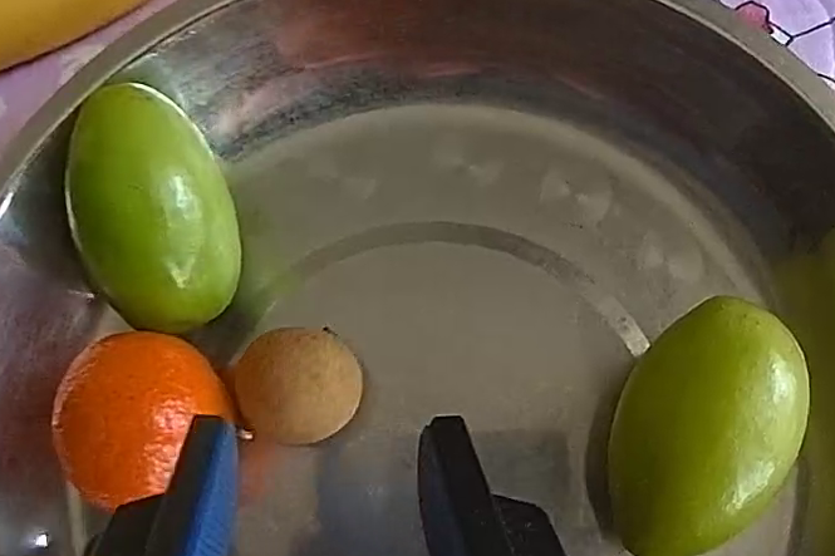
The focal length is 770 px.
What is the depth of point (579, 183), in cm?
17.9
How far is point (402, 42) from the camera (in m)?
0.185
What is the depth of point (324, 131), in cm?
19.6
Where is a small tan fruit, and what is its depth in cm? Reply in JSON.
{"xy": [294, 378], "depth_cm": 15.9}
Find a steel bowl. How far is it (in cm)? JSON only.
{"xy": [496, 157], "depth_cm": 18.5}
